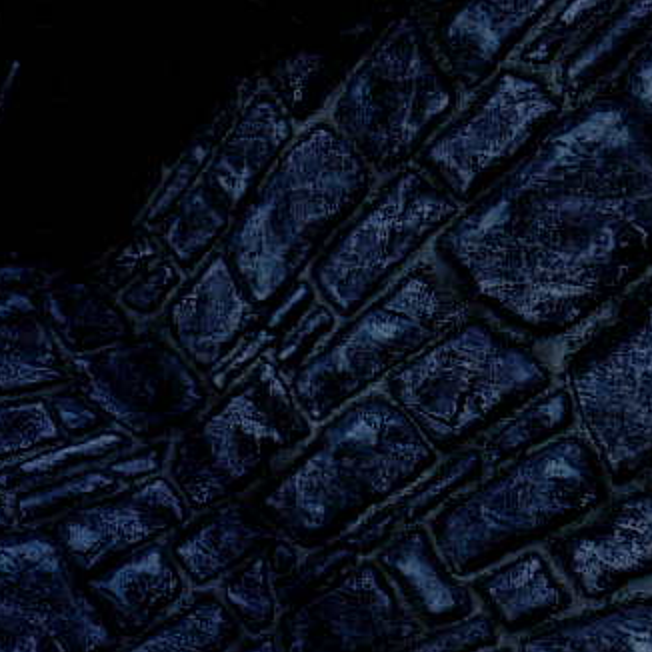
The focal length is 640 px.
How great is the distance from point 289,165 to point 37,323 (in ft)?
6.96

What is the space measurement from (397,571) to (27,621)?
7.39 ft

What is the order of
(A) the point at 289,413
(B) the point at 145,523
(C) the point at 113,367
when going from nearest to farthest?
(B) the point at 145,523 < (A) the point at 289,413 < (C) the point at 113,367

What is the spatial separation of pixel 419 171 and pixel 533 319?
3.42 feet

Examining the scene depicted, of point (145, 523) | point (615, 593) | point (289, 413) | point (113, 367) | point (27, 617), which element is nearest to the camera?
point (27, 617)

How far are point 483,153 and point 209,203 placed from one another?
1890mm

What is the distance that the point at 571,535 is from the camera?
353 cm

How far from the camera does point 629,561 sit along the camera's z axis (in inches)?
134

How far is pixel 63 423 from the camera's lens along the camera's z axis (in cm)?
408

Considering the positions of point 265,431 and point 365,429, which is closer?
point 365,429

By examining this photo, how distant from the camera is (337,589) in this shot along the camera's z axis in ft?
14.1

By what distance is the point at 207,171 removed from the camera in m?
4.50

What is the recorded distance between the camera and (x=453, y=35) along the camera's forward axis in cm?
362

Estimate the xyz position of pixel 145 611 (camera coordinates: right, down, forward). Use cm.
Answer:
(-108, 170, 358)

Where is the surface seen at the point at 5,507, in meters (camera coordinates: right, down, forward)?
(-1.83, 1.03, 3.42)

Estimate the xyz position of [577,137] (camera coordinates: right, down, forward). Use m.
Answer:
(1.21, -0.90, 3.37)

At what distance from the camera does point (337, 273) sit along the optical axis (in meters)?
4.08

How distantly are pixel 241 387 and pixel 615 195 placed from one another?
259 centimetres

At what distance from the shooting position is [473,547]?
3.81 metres

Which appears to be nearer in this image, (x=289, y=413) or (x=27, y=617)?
(x=27, y=617)

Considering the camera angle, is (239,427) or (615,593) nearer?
(615,593)

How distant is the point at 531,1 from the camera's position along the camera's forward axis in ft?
11.2

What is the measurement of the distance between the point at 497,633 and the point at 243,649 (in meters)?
1.58
